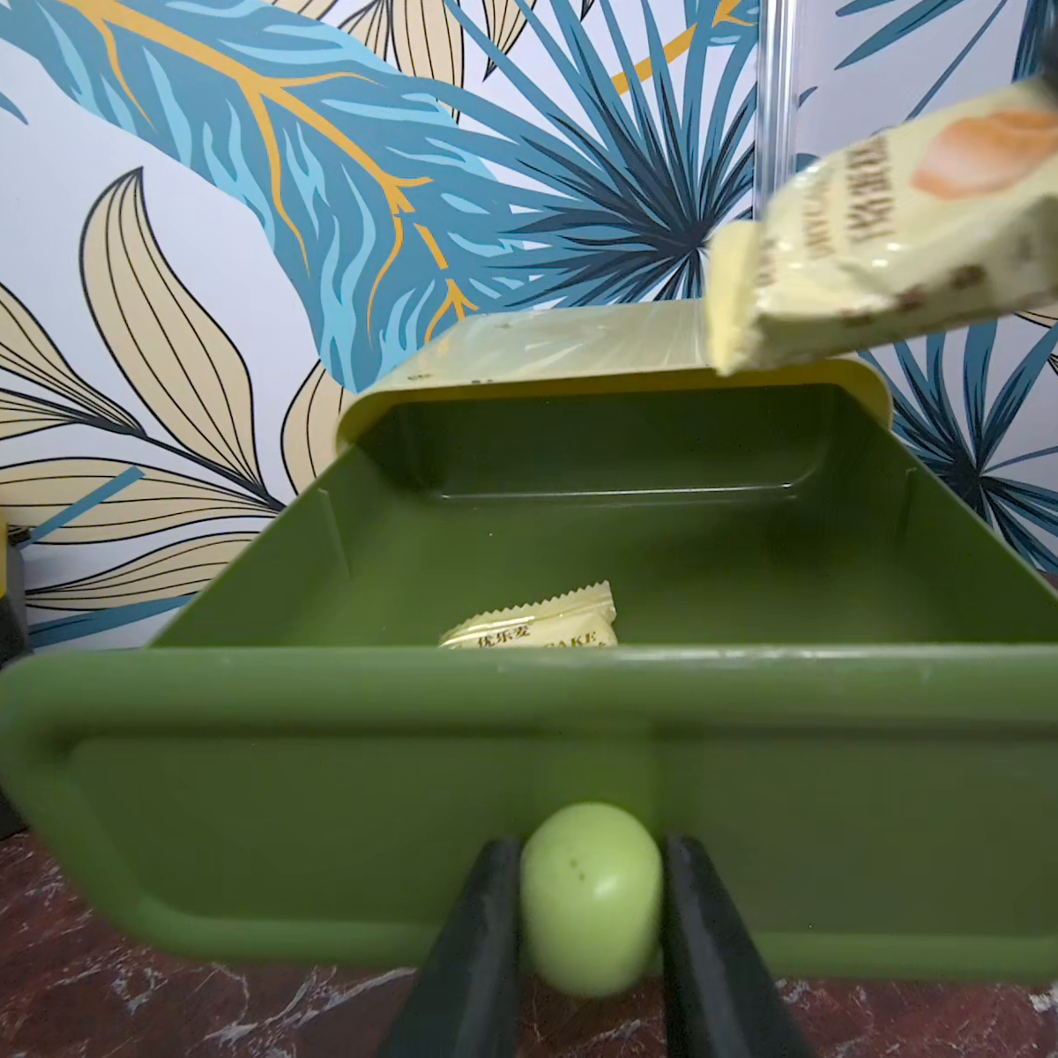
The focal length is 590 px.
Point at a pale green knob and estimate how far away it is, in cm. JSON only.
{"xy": [592, 857], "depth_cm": 8.3}
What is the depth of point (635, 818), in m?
0.093
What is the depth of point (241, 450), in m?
0.501
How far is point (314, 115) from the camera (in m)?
0.471
